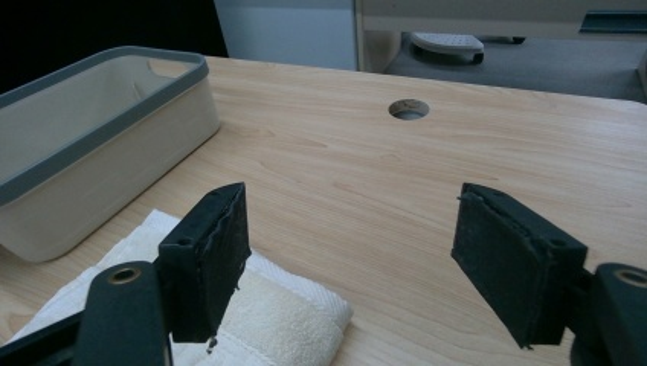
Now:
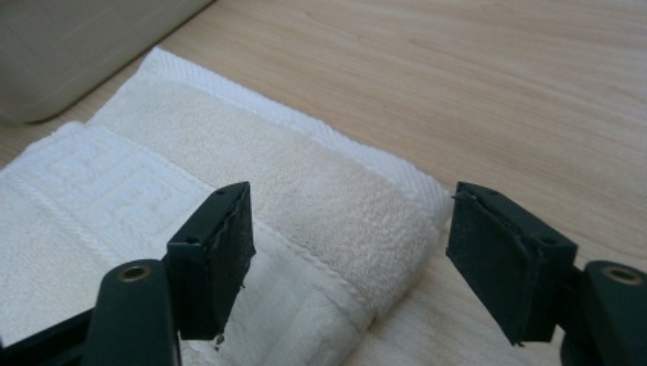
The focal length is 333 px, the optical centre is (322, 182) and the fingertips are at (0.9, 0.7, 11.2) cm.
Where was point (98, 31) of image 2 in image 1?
[106, 189]
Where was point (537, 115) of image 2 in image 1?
[413, 237]
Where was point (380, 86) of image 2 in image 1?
[312, 220]
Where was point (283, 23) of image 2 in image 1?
[243, 171]
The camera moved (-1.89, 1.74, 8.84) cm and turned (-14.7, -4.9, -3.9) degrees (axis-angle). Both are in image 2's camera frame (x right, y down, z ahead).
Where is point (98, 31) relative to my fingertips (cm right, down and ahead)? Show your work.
Match in image 1: (106, 189)
Lens distortion: small
Without the rotation = (106, 189) rotated by (14.7, 4.9, 3.9) degrees = (141, 90)
Disparity in y = 90 - 31 = 59 px
Pixels from centre = 90 - 182 = -92 px
Depth = (focal length * move down - pixels from centre * move ahead) / disparity = (333 * 1.74 - (-92) * 8.84) / 59 = (579.42 - (-813.28)) / 59 = 1392.7 / 59 = 23.6 cm
Right of the camera ≈ -16.1 cm
Down from the camera ≈ -10.9 cm
Offset = (right, down, depth) - fingertips = (-16.1, -10.9, 23.6) - (0.9, 0.7, 11.2) = (-17.0, -11.6, 12.4) cm
Would the fingertips close on that exact spot? no
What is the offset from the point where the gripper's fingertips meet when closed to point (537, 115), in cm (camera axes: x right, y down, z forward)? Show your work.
Match in image 1: (413, 237)
Lens distortion: small
Without the rotation = (413, 237) rotated by (14.7, 4.9, 3.9) degrees = (442, 158)
Disparity in x = 442 - 537 = -95 px
Pixels from centre = 442 - 322 = 120 px
Depth = (focal length * move right - pixels from centre * move ahead) / disparity = (333 * (-1.89) - 120 * 8.84) / (-95) = (-629.37 - 1060.8) / (-95) = -1690.17 / (-95) = 17.8 cm
Right of the camera = (x - centre x) * depth / focal length = (537 - 322) * 17.8 / 333 = 11.5 cm
Down from the camera = (y - centre y) * depth / focal length = (115 - 182) * 17.8 / 333 = -3.6 cm
Offset = (right, down, depth) - fingertips = (11.5, -3.6, 17.8) - (0.9, 0.7, 11.2) = (10.6, -4.3, 6.6) cm
Would the fingertips close on that exact spot? no
